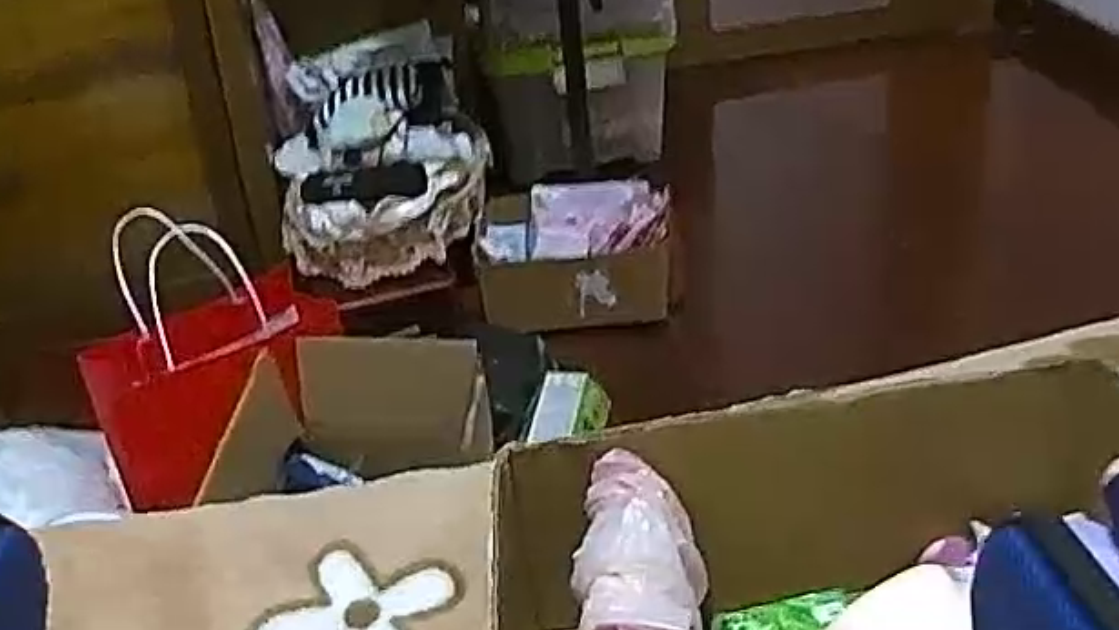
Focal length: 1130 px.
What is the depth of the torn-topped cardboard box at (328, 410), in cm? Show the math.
Physical size ≈ 21.8 cm
Endpoints: (227, 427), (484, 386)
Apparent size = √((484 − 227)² + (427 − 386)²) = 260 px
Depth = focal length × physical size ÷ apparent size = 1130 × 21.8 ÷ 260 = 94.7 cm
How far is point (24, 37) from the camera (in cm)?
137.5
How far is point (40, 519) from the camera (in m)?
0.914
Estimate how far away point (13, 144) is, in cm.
142.7
